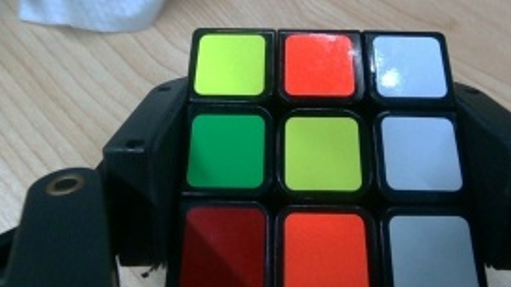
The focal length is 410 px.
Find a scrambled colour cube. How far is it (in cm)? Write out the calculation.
Position in the image: (323, 164)
Edge pixels: (181, 170), (465, 170)
Size in the image = 465 - 181 = 284 px
Real size ≈ 4.9 cm
Depth = focal length * real size / size in the image = 410 * 4.9 / 284 = 7.1 cm
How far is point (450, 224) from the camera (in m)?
0.066
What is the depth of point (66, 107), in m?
0.150
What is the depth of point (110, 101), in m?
0.152
